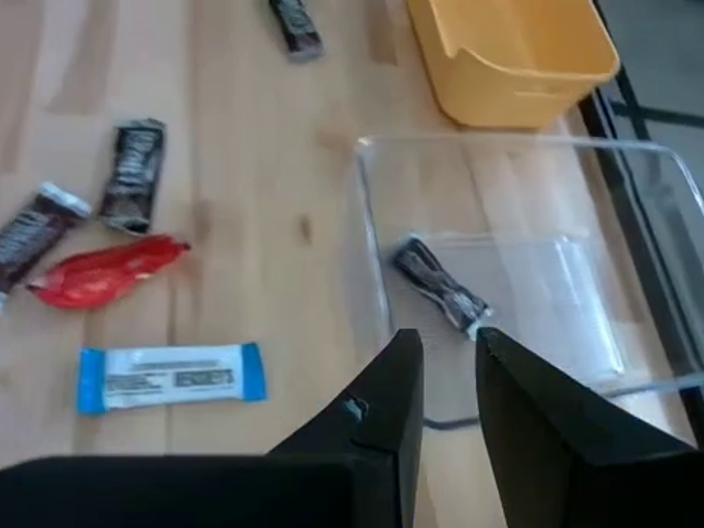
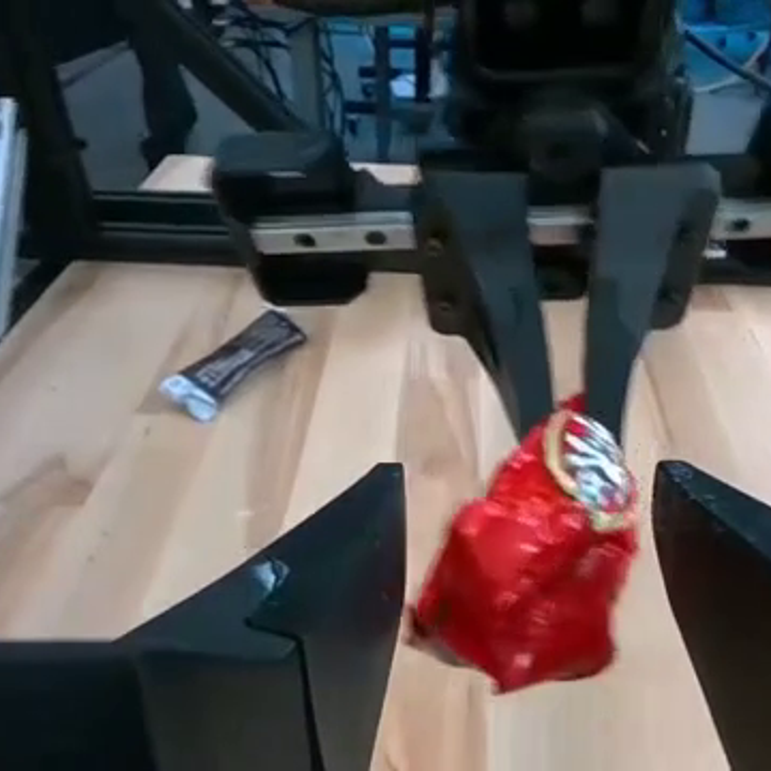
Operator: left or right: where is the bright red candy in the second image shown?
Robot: right
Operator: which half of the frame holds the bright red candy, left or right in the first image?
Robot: left
